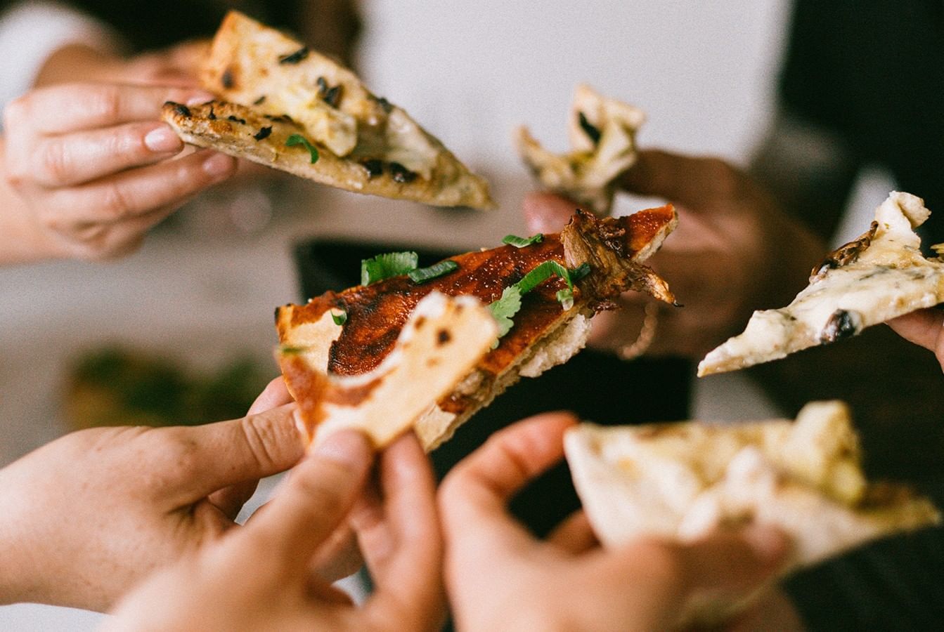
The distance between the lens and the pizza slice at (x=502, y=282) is 0.332m.
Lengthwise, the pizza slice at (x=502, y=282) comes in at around 0.155m.
